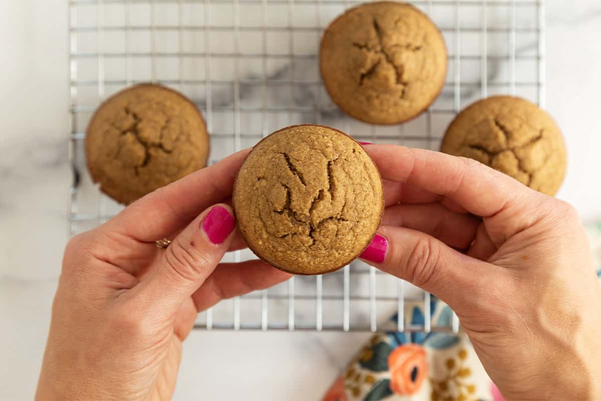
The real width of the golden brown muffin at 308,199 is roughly 6.9 cm.
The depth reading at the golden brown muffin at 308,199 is 30.4 cm.
